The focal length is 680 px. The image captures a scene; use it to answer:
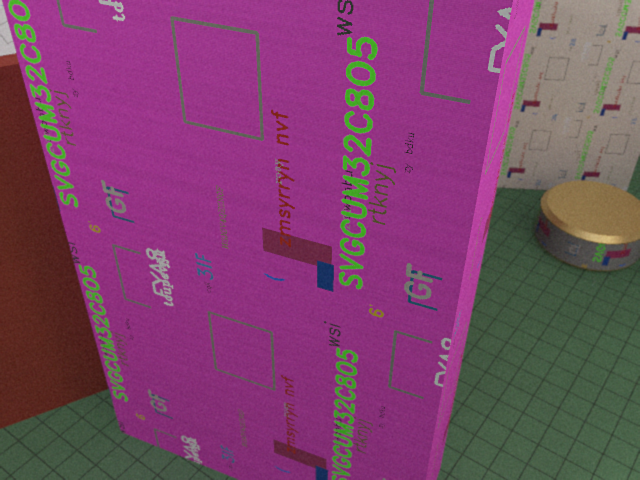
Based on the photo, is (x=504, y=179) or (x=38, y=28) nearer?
(x=38, y=28)

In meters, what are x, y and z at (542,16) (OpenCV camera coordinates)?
(0.173, -0.174, 0.527)

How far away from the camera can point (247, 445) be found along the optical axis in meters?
0.360

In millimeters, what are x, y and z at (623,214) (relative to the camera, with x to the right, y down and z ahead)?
(238, -20, 534)

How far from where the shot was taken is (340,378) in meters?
0.297

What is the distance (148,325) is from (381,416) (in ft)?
0.399

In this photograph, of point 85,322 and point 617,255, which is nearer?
point 85,322

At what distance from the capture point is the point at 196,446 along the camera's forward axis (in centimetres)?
38.2

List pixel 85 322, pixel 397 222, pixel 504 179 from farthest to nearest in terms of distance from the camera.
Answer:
pixel 504 179 > pixel 85 322 > pixel 397 222

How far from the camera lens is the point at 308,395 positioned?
1.028ft

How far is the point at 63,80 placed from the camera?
0.859 ft

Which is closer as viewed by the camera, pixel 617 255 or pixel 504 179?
pixel 617 255

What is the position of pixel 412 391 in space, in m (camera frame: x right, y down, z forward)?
(0.038, 0.063, 0.283)

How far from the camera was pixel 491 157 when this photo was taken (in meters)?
0.227

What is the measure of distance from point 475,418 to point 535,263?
6.63 inches

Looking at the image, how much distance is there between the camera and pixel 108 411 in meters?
0.422

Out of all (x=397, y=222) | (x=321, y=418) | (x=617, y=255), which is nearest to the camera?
(x=397, y=222)

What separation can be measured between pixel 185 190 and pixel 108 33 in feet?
0.211

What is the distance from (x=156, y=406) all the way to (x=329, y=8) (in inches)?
10.01

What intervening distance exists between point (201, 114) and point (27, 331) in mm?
208

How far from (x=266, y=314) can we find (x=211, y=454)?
13.0cm

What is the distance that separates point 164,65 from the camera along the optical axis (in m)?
0.238

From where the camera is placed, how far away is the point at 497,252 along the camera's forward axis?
1.807ft
